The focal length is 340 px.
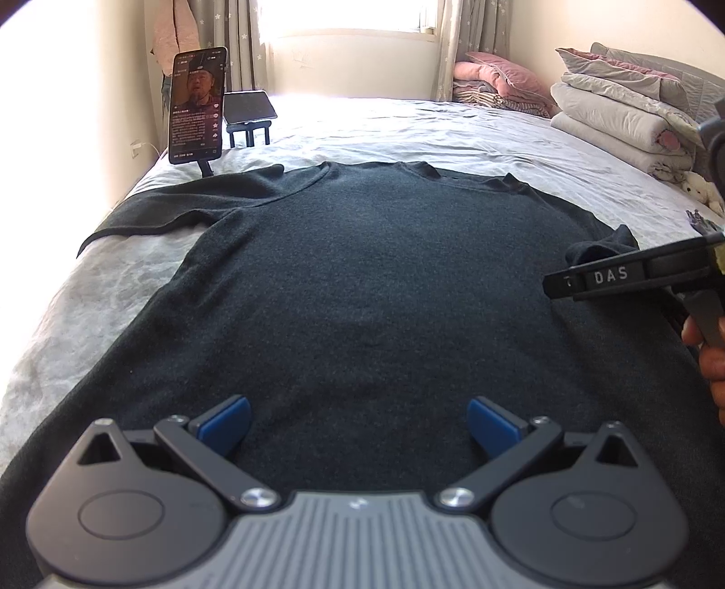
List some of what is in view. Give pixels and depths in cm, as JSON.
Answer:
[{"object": "stand", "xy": [205, 168], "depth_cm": 41.6}]

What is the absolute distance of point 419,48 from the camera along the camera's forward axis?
1.860 metres

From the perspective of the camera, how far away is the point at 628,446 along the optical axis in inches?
2.42

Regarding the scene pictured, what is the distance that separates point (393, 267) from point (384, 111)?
3.084 ft

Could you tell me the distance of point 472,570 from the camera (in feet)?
0.123

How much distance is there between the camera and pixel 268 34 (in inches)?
62.21

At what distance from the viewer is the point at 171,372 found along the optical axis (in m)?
0.159

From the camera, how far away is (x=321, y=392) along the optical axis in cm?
16.1

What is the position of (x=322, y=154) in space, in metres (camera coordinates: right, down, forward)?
(-0.054, -0.259, 0.487)

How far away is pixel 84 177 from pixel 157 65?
116.1 centimetres

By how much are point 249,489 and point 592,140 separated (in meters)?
1.559

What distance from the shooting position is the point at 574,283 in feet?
0.593

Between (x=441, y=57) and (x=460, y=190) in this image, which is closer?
(x=460, y=190)

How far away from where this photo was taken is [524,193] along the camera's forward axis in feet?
1.264

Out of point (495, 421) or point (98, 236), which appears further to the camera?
point (98, 236)

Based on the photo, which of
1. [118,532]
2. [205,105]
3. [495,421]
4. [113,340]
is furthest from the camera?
[205,105]

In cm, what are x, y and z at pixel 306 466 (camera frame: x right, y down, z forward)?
(-2.1, 6.1, 13.0)
